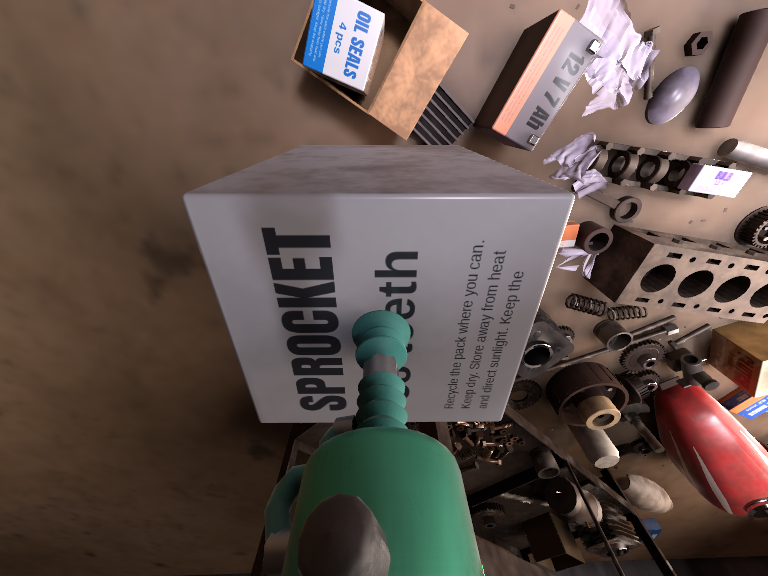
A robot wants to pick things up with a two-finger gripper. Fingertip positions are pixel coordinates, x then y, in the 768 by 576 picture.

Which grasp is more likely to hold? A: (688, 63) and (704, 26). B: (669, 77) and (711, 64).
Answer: A

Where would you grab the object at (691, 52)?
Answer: [[682, 60], [708, 27]]

